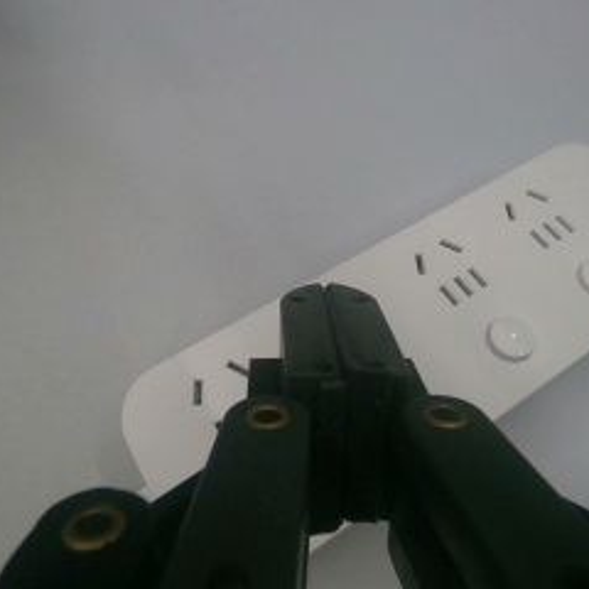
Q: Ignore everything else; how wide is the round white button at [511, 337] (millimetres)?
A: 14 millimetres
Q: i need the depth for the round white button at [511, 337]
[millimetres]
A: 166 millimetres
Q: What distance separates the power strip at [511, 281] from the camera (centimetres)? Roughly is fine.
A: 18 centimetres
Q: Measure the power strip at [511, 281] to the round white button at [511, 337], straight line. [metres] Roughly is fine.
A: 0.02 metres
